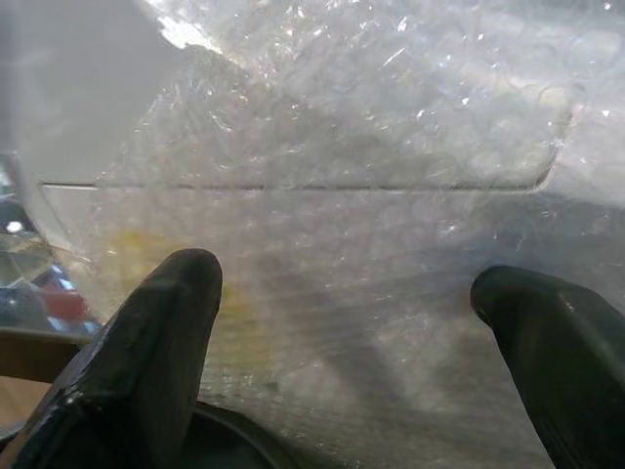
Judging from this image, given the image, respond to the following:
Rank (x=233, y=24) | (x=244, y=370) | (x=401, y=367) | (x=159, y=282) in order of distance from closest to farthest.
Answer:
(x=159, y=282) < (x=233, y=24) < (x=401, y=367) < (x=244, y=370)

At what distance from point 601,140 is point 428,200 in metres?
0.04

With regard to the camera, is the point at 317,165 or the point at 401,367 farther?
the point at 401,367

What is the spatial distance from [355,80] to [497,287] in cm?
5.8

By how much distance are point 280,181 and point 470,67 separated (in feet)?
0.17

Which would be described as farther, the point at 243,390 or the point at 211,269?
the point at 243,390

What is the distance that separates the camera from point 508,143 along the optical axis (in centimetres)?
8.8

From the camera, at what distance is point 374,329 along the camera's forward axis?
5.01 inches

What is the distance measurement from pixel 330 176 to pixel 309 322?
5.8 centimetres

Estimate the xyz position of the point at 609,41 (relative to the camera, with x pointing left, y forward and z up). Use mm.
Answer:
(-58, 78, 38)

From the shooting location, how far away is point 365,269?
113mm

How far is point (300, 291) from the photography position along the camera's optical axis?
12.7 centimetres

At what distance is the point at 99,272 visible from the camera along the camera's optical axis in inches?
6.55

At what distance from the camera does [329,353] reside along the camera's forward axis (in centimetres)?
14.4

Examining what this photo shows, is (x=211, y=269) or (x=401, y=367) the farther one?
(x=401, y=367)

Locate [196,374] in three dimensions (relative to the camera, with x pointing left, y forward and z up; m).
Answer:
(0.025, 0.079, -0.029)

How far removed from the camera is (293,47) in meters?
0.10

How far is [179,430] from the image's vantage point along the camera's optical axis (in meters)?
0.07

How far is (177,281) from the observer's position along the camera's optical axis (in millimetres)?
76

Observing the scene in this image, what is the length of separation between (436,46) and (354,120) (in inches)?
0.94

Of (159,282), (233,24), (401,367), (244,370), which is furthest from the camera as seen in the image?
(244,370)

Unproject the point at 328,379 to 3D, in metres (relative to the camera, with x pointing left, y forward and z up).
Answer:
(-0.004, 0.156, -0.058)

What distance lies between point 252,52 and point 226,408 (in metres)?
0.18
